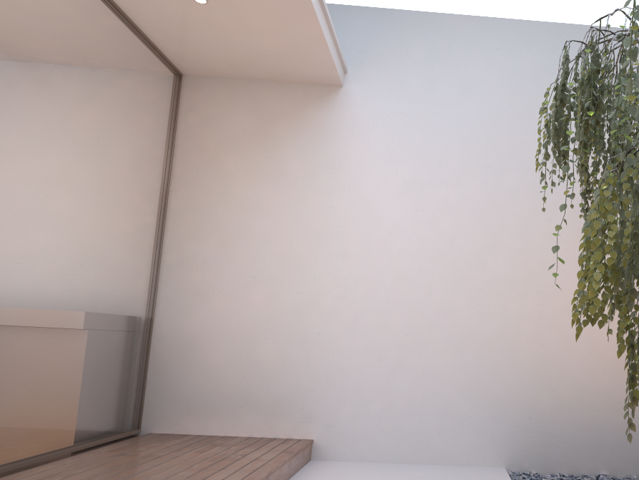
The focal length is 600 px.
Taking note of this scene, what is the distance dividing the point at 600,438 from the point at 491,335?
104 cm

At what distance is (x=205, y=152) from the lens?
4.58 meters

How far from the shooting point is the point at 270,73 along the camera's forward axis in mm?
4465

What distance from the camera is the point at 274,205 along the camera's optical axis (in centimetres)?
442

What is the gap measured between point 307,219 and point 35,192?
5.31ft

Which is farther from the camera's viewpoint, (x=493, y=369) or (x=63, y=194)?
(x=493, y=369)

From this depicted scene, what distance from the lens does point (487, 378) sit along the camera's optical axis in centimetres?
393

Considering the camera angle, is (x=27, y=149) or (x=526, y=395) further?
(x=526, y=395)

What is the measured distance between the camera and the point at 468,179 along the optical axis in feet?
13.8

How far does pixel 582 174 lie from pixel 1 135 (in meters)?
2.47

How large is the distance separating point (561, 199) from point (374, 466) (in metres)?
2.22

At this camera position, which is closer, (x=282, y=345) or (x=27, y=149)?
(x=27, y=149)

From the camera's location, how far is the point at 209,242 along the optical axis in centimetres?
446

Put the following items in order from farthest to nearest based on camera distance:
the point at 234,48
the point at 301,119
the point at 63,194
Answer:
the point at 301,119 → the point at 234,48 → the point at 63,194

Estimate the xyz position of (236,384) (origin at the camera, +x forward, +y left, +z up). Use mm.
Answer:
(4253, 525, -975)

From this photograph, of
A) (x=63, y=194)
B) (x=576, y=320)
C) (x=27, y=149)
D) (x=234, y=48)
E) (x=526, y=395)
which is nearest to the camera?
(x=576, y=320)

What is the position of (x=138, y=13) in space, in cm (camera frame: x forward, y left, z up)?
(394, 100, 127)

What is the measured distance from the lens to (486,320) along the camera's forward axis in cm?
400

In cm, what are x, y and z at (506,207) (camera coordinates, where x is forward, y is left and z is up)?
(411, -128, 24)

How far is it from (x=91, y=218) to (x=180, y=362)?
1163mm

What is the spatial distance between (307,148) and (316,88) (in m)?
0.44

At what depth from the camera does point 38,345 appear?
131 inches

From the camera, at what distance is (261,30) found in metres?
3.88
